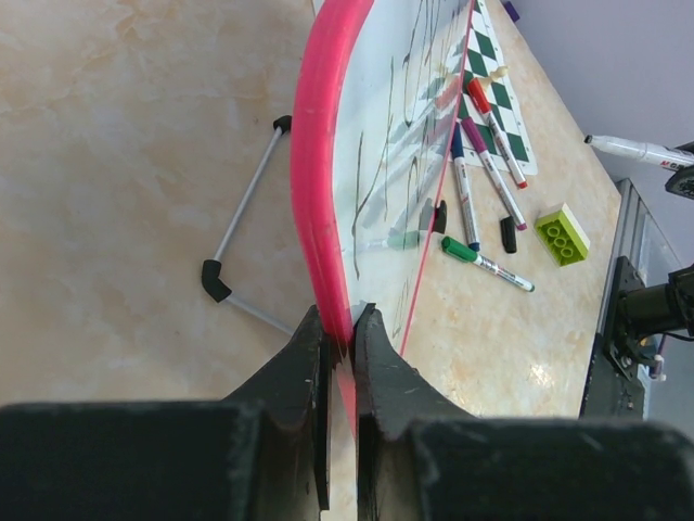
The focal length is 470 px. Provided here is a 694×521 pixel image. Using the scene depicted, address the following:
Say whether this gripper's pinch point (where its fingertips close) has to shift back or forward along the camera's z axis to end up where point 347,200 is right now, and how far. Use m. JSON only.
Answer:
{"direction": "back", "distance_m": 0.038}

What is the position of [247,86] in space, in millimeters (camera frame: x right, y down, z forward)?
(-73, -128, 342)

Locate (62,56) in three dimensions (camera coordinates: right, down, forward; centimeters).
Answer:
(-16.2, -11.6, 26.2)

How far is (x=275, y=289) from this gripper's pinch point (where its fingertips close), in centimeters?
16.3

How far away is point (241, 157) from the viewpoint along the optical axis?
0.320 m

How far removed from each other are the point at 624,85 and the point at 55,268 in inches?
33.23

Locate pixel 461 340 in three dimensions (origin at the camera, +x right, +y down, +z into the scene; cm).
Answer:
(10.1, 7.0, 41.5)

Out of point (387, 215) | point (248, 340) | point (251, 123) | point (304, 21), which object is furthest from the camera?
point (304, 21)

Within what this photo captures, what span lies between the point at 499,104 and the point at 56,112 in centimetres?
50.8

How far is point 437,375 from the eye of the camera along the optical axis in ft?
1.259

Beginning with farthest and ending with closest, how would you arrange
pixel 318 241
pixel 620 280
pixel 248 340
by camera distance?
pixel 620 280 > pixel 248 340 > pixel 318 241

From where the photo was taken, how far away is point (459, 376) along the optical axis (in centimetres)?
40.0

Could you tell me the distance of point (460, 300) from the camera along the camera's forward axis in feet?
1.412

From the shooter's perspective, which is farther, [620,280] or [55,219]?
[620,280]

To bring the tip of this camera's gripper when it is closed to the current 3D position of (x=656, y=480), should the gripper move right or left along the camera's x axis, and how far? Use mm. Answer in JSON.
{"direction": "right", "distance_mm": 23}

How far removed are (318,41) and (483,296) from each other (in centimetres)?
40.2

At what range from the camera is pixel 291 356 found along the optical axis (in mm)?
103

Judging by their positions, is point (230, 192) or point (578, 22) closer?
point (230, 192)

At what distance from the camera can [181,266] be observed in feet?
0.891

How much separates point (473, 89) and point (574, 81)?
35.3 centimetres

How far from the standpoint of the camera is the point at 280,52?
0.374 metres

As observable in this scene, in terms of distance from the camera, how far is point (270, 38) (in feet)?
1.222

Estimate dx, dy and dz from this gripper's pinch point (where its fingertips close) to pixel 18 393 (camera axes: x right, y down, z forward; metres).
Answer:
(-0.145, 0.040, 0.056)

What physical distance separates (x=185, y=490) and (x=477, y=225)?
48.0 centimetres

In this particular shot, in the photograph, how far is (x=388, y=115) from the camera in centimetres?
13.7

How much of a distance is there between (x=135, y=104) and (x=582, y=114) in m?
0.773

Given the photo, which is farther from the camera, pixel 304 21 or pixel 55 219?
pixel 304 21
